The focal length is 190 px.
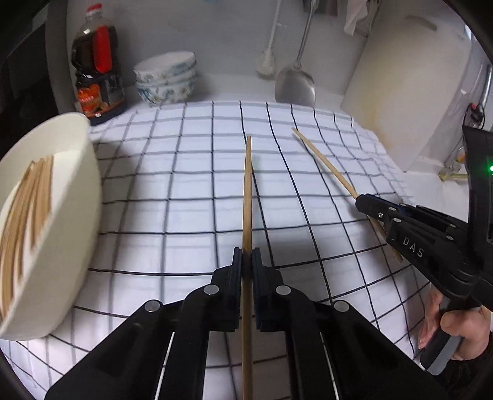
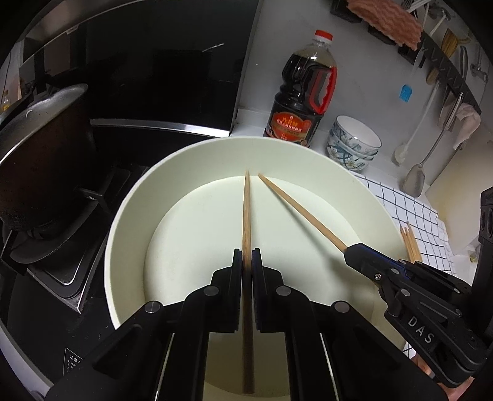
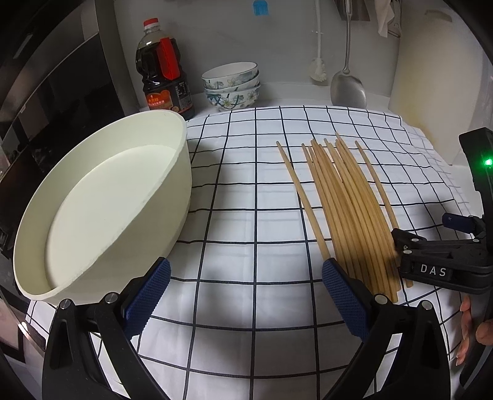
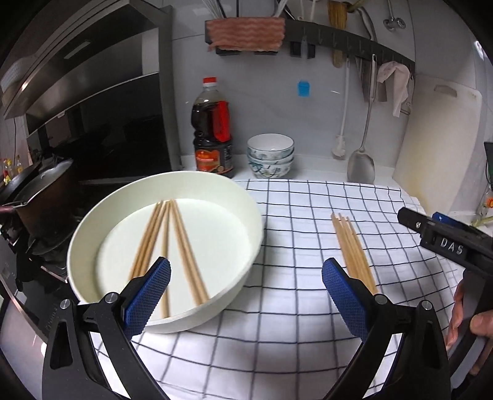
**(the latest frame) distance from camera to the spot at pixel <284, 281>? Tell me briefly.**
The depth is 0.243 metres.

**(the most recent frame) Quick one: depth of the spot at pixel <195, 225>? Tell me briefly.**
0.303 metres.

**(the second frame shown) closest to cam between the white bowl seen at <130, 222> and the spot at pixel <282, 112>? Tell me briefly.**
It looks like the white bowl seen at <130, 222> is nearer.

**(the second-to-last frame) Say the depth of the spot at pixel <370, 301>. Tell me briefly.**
Looks like 0.063 metres.

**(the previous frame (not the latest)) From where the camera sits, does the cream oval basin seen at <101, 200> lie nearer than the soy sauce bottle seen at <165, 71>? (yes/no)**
Yes.

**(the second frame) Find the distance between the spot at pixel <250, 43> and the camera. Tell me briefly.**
That's 0.246 metres.

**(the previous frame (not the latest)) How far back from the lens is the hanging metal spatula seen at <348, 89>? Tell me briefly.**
It's 0.304 metres away.

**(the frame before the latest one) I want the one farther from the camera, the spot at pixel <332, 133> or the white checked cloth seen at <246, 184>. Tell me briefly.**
Probably the spot at pixel <332, 133>.

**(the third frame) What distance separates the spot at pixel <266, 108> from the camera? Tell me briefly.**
0.326 metres, roughly.

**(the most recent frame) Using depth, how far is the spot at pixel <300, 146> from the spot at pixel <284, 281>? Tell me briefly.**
Best guess: 0.397 metres.

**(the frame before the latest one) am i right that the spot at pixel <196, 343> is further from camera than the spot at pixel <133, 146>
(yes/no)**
No.

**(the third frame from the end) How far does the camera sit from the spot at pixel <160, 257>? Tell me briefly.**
It's roughly 0.160 metres from the lens.

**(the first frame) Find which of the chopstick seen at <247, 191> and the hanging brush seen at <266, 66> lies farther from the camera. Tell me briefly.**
I think the hanging brush.

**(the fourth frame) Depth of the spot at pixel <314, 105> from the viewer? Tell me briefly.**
Somewhere near 0.435 metres.

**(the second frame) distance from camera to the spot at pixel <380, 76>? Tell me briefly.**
Looks like 0.274 metres.

